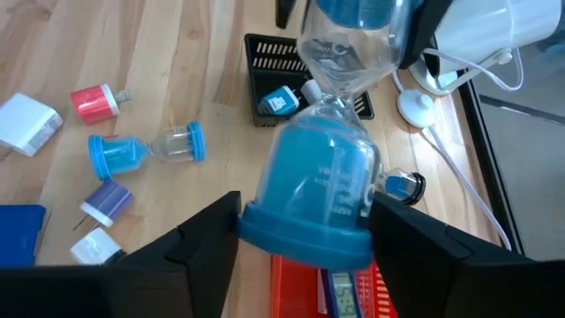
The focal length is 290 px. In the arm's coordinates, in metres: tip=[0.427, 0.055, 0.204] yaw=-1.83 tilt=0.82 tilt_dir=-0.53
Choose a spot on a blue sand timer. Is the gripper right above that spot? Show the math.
Blue sand timer: pixel (322, 191)
Where the gripper would land: (308, 205)
Offset right in the image ≈ -0.008 m (measured in the arm's xy plane; from this camera angle, the point appears right of the landing spot)
Offset up in the image ≈ -0.004 m
Image right, in the arm's axes = (cos(yaw), sin(yaw)) = (cos(-1.83), sin(-1.83)) = (-0.256, -0.967)
Image up, in the arm's axes = (-sin(yaw), cos(yaw)) = (0.967, -0.256)
Move = offset right * image right + offset up * image up = -0.008 * (-0.256, -0.967) + (-0.004) * (0.967, -0.256) = (-0.002, 0.009) m
Target = tip + move = (0.427, 0.055) + (-0.002, 0.009) = (0.425, 0.064) m
Length of the move = sqrt((-0.002)^2 + 0.009^2) = 0.009 m
Lined up (within 0.02 m)? 0.009 < 0.02, so yes
